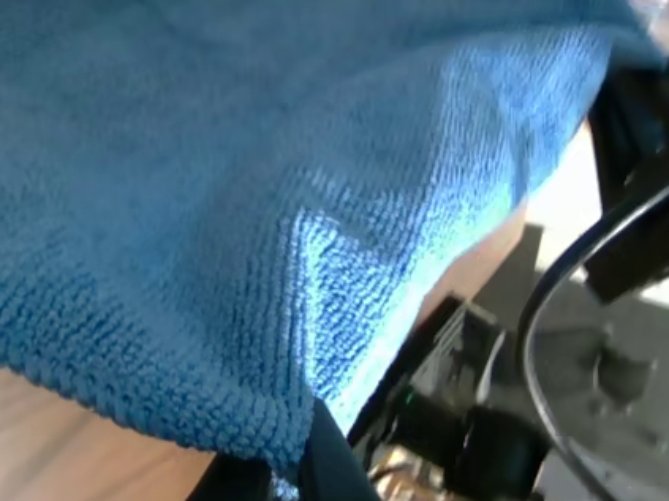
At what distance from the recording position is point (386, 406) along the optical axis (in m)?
0.507

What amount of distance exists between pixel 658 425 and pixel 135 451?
8.040ft

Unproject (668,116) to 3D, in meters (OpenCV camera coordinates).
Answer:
(0.125, -0.051, 0.206)

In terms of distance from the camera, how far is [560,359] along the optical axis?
72.40 inches

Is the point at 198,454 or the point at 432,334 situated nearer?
the point at 198,454

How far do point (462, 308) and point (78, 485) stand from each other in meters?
0.535

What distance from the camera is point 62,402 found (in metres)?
0.213

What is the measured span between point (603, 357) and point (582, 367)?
0.079 m

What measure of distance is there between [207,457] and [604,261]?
0.248 metres

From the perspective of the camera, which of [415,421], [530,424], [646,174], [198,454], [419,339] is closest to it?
[646,174]

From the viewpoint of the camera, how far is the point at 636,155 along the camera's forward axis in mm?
219

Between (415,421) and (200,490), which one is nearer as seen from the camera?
(200,490)

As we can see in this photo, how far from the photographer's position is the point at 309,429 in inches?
3.05

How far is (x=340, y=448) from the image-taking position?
2.87 inches

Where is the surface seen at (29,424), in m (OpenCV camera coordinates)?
(-0.127, 0.073, 0.202)

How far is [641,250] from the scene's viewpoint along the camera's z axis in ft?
0.646

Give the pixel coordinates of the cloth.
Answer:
(87, 193)

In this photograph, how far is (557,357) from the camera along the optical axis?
6.022ft
